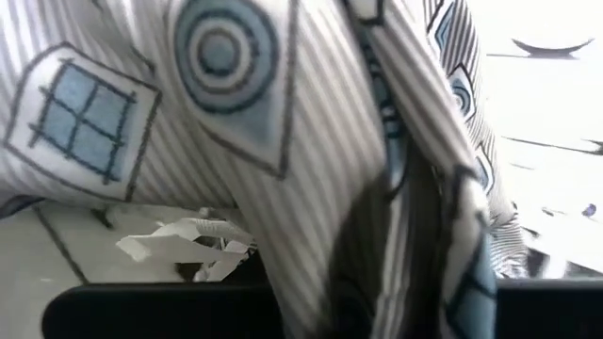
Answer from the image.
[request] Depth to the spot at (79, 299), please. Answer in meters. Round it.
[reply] ~0.04 meters
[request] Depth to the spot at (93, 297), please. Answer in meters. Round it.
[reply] ~0.04 meters
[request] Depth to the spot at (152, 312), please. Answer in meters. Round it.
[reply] ~0.04 meters
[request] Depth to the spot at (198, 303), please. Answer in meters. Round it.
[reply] ~0.04 meters
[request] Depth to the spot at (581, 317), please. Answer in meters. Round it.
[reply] ~0.04 meters
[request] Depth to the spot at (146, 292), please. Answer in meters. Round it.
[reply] ~0.04 meters
